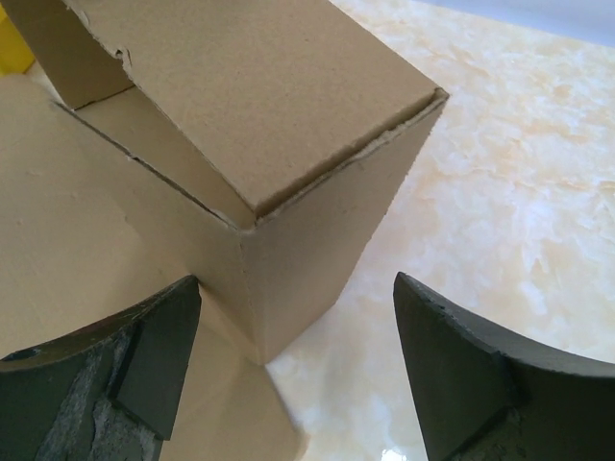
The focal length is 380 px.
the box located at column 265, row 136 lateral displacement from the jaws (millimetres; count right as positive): -5
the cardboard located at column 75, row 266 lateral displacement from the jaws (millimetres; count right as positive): -155
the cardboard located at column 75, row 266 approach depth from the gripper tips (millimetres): 67
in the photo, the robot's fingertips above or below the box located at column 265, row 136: below
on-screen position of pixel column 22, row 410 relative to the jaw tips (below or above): below
